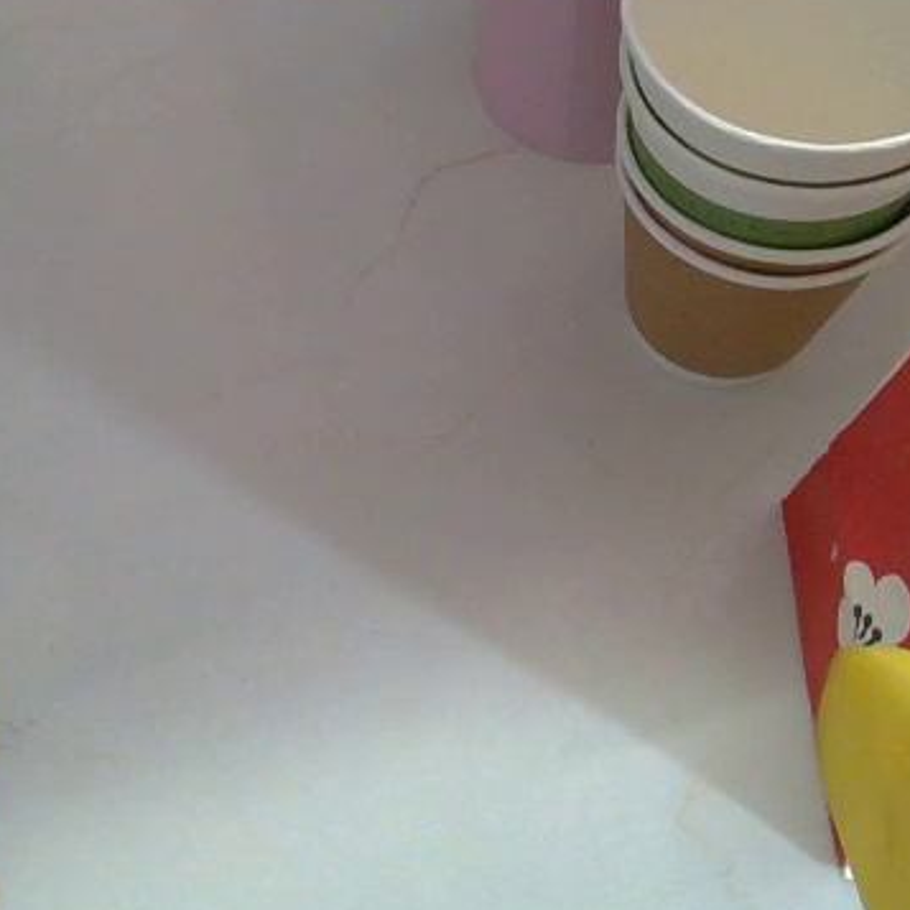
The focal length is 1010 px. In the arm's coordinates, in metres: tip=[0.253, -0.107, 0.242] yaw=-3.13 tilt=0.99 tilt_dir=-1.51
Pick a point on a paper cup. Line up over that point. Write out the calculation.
Paper cup: pixel (824, 24)
Going straight down, the gripper lands at: (464, 854)
Gap right in the picture ≈ 0.112 m
Gap up in the picture ≈ 0.197 m
Picture right, in the arm's axes = (cos(yaw), sin(yaw)) = (cos(-3.13), sin(-3.13)) = (-1.000, -0.012)
Picture up, in the arm's axes = (-sin(yaw), cos(yaw)) = (0.012, -1.000)
Move = gap right · picture right + gap up · picture up = 0.112 · (-1.000, -0.012) + 0.197 · (0.012, -1.000) = (-0.110, -0.198) m
Target = tip + move = (0.253, -0.107) + (-0.110, -0.198) = (0.143, -0.305) m
Distance to move = √((-0.110)² + (-0.198)²) = 0.227 m
Lined up before moving (within 0.02 m)? 0.227 ≥ 0.02, so no
